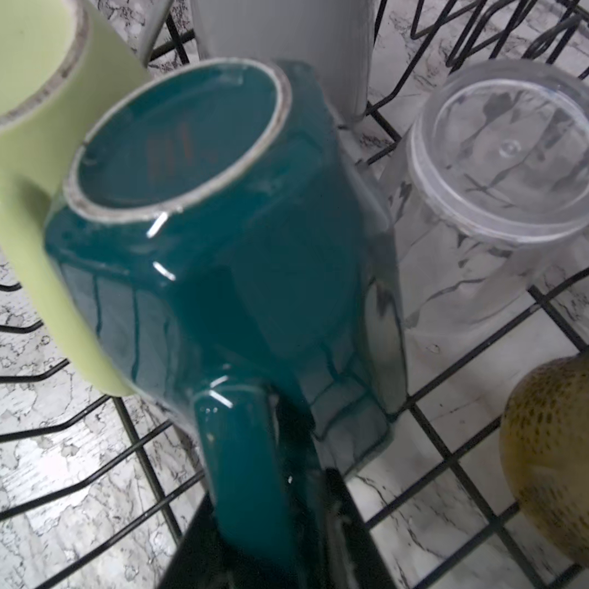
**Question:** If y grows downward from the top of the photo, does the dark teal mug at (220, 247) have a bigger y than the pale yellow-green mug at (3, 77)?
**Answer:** Yes

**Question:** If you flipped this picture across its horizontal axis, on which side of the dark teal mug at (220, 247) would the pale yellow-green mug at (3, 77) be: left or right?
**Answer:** Left

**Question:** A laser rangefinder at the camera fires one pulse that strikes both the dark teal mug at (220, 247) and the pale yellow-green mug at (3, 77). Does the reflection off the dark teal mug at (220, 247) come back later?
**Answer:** No

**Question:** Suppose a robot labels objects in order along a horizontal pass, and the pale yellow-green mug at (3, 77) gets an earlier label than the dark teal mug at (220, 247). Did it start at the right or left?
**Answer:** Left

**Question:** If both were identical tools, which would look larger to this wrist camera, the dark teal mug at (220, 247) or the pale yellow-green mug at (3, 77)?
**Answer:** The dark teal mug

